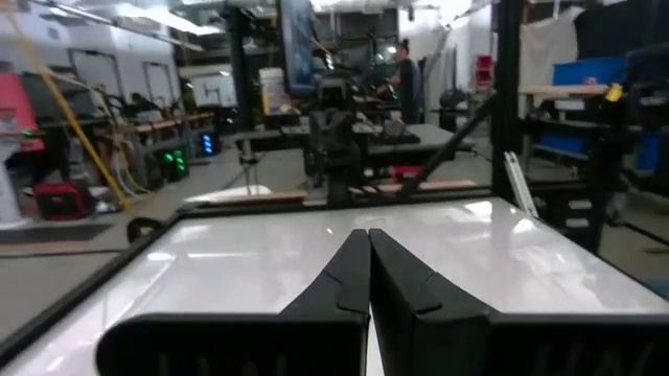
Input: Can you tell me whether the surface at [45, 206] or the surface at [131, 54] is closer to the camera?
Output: The surface at [45, 206] is the nearer one.
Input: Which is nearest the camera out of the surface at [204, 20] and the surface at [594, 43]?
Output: Pretty sure it's the surface at [594, 43].
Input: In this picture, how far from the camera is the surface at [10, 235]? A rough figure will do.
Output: It's roughly 3.3 metres from the lens.
